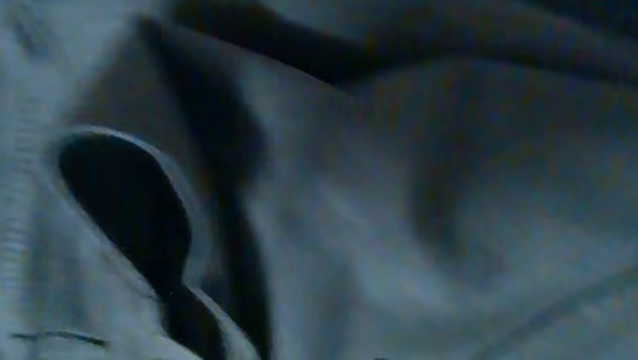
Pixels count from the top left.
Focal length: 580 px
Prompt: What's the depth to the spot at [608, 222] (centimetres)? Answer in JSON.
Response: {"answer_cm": 15.1}

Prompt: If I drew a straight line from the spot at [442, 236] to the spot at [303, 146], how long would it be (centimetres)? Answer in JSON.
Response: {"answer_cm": 4.3}

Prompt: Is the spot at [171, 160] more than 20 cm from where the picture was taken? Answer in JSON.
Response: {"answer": false}

